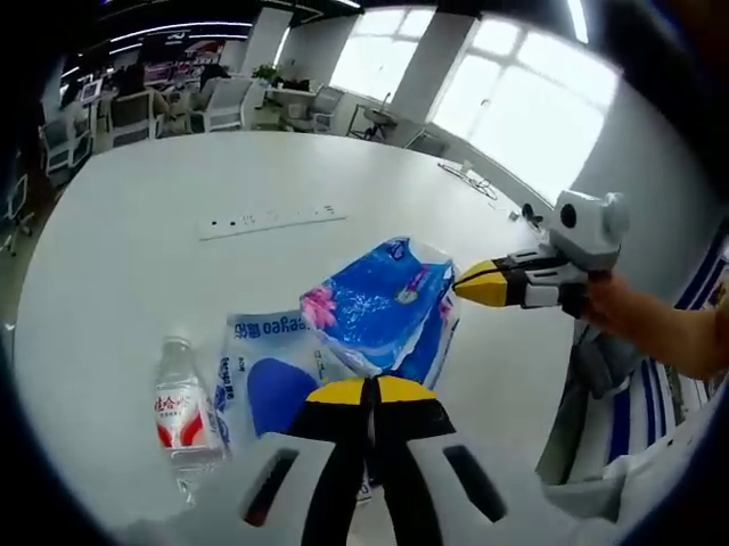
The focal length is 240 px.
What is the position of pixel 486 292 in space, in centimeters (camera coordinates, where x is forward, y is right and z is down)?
(19.3, 10.2, 2.0)

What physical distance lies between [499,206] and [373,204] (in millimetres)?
957

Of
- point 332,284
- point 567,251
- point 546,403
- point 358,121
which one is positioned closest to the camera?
point 332,284

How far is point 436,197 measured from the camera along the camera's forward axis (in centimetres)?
78.7

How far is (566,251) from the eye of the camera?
184 mm

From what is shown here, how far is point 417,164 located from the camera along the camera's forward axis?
1068 mm

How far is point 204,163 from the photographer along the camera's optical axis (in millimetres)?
444

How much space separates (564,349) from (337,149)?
3.165 ft

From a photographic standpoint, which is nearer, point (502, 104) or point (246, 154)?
point (246, 154)

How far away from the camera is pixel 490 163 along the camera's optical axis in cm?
202.8

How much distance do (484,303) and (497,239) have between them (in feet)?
2.144

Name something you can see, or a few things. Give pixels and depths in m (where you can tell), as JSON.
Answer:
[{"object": "white round table", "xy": [137, 274]}, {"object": "pink flower", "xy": [320, 307], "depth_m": 0.137}, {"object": "long white power strip", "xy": [271, 220], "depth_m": 0.384}]

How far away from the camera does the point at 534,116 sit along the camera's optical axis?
153.4 cm

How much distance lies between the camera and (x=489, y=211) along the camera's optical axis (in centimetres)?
97.7

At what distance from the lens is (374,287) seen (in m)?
0.167

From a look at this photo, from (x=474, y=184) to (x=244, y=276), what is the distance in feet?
4.485

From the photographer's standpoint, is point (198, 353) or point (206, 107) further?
point (206, 107)

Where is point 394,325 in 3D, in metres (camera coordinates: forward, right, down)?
(0.147, 0.015, 0.034)
